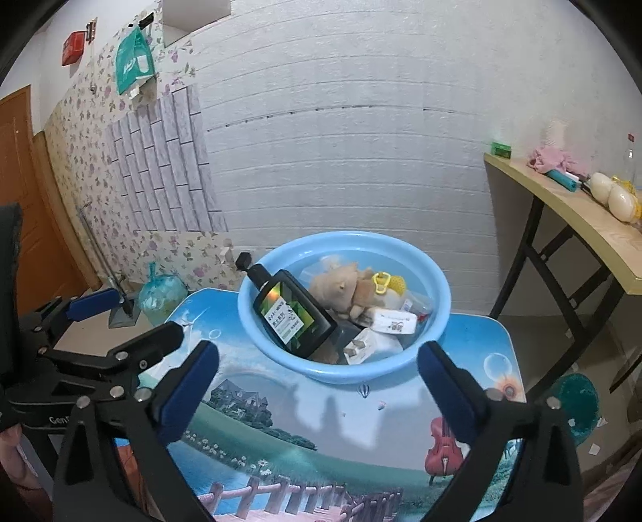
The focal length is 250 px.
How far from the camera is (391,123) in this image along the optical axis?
570 mm

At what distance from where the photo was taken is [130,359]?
8.8 cm

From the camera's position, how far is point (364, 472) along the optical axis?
183 mm

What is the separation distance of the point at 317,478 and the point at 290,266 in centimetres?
29.1

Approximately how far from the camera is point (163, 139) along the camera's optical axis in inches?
27.98

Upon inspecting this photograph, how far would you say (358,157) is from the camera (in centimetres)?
65.4

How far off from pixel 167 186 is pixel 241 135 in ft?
1.39

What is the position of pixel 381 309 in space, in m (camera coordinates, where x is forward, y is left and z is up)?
(0.221, -0.058, -0.036)

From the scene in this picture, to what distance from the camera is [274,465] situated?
0.643ft

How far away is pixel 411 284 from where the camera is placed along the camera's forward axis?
328 millimetres

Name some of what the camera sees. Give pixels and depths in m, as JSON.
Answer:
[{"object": "desk", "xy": [341, 425], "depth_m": 0.233}]

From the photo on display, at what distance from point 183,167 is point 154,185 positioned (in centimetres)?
21.3

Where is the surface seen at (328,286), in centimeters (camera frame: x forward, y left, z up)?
(23.4, -0.9, -1.5)

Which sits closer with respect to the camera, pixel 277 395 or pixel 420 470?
pixel 420 470

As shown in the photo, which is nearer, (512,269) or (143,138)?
(512,269)

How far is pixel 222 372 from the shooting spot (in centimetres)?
30.2

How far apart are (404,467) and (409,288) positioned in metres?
0.23
